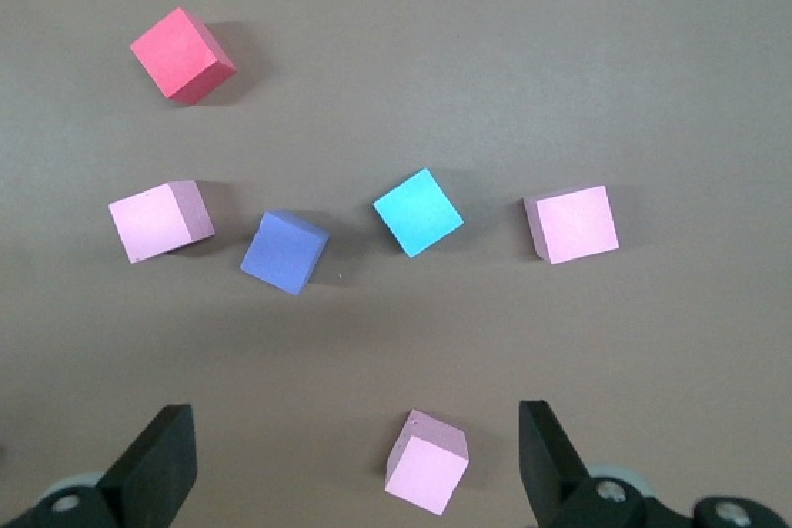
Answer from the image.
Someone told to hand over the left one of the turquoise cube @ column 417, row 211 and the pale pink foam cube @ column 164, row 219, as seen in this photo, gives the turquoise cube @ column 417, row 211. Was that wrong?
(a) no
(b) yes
(b)
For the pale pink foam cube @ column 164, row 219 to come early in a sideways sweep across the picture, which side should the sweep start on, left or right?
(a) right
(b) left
(b)
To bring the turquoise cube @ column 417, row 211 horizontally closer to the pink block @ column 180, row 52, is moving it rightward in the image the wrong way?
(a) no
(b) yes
(b)
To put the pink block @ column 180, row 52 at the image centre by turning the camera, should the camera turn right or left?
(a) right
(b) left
(b)
